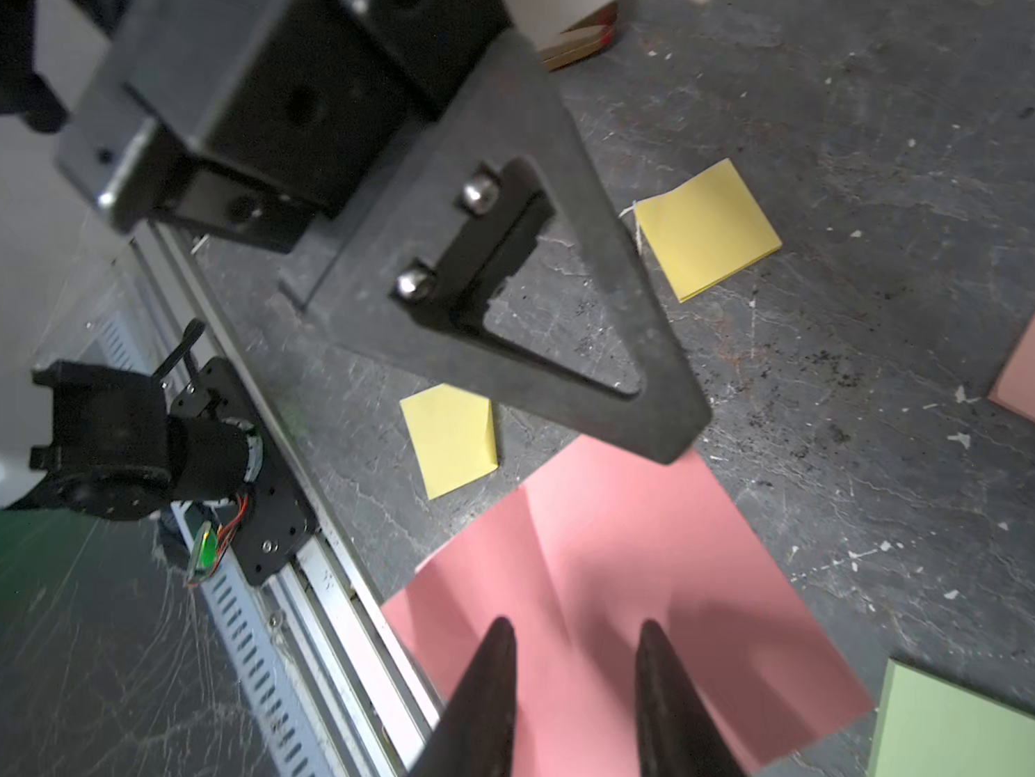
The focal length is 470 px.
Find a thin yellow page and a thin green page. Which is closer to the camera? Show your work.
Thin yellow page: pixel (704, 225), depth ≈ 33.9 cm
Thin green page: pixel (949, 741), depth ≈ 23.9 cm
Compare the depths: 23.9 < 33.9
Closer: thin green page
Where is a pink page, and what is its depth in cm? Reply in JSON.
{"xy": [620, 541], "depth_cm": 10.5}
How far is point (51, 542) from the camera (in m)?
0.452
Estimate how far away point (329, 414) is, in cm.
39.8
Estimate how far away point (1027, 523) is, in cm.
25.6
